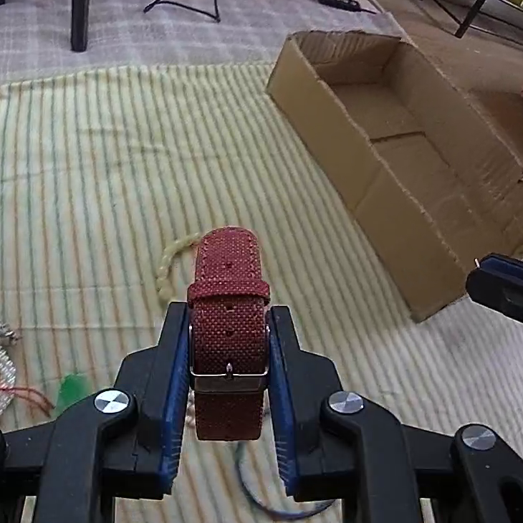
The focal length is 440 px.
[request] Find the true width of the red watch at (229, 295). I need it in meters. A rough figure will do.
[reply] 0.02 meters
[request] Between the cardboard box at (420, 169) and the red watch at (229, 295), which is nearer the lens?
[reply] The red watch
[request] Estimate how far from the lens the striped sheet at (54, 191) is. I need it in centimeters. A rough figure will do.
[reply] 28 centimeters
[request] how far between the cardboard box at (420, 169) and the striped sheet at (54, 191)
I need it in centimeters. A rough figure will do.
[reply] 32 centimeters
